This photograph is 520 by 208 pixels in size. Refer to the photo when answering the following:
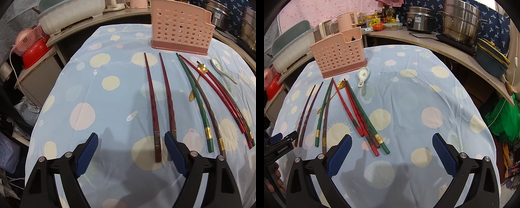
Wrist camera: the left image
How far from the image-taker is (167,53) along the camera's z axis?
0.771 ft

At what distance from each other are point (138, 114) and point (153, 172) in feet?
0.277

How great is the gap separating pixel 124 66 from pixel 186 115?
0.513ft

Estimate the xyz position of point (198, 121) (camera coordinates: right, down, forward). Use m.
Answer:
(0.109, 0.027, 0.133)

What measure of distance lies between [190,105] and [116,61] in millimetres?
181

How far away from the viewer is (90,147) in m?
0.091

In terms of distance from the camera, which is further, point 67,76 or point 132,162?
point 67,76

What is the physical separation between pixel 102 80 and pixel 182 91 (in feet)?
0.502

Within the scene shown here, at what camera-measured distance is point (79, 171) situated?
0.201ft

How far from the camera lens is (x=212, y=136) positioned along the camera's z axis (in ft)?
0.377

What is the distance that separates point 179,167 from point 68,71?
0.291 meters

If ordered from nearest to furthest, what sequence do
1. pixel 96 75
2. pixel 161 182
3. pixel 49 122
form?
pixel 161 182
pixel 49 122
pixel 96 75

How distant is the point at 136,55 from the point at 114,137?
195 mm

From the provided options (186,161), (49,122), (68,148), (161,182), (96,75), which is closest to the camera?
(186,161)

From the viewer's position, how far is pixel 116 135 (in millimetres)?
136

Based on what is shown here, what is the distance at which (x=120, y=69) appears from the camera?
21.0 centimetres

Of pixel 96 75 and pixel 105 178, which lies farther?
pixel 96 75

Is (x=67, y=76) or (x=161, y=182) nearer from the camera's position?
(x=161, y=182)

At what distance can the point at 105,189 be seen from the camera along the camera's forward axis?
93 millimetres

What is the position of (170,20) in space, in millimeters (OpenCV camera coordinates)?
(100, -201, 176)

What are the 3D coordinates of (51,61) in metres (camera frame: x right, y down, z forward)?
(-0.420, -0.230, 0.420)

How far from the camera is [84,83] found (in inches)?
7.74

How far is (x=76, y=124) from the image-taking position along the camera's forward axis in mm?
148
